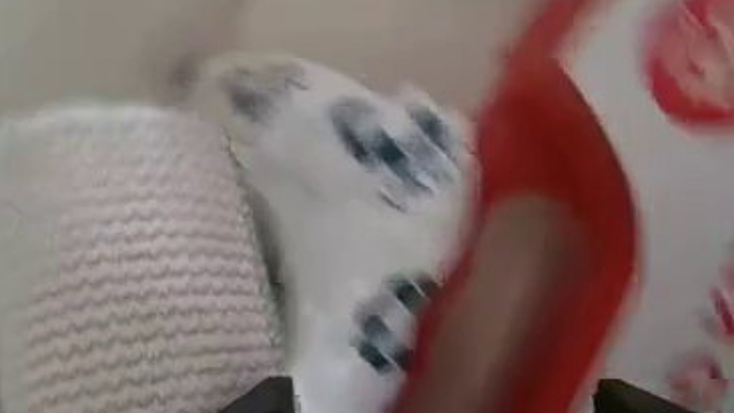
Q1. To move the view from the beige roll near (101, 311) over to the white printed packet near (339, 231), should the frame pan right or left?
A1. right

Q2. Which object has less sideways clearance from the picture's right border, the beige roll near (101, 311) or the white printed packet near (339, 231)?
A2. the white printed packet

